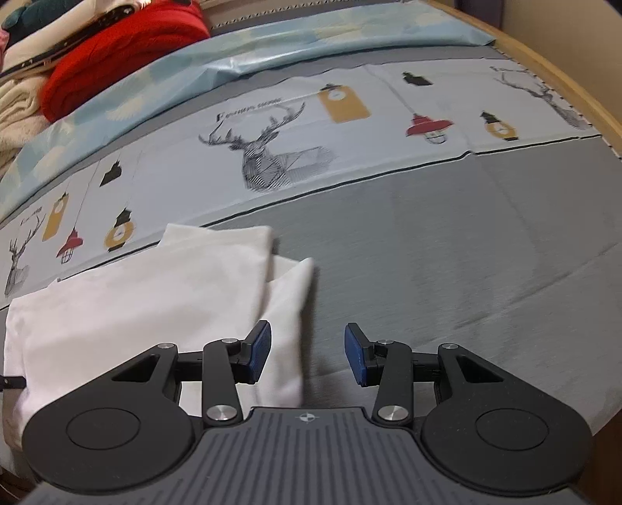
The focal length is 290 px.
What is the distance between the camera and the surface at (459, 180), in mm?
316 mm
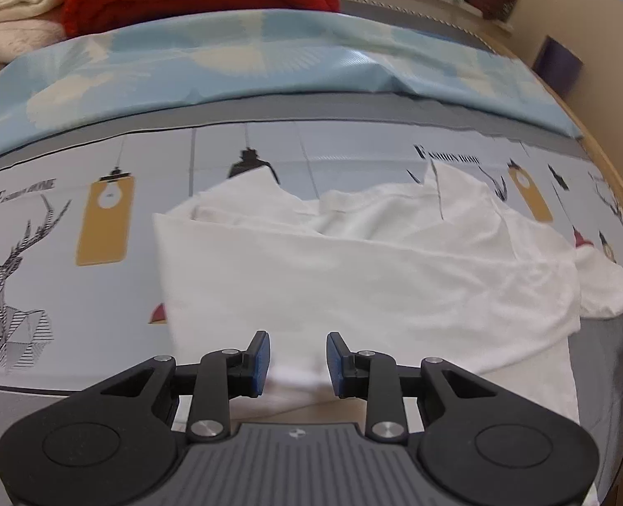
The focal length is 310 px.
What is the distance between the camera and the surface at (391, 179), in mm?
371 mm
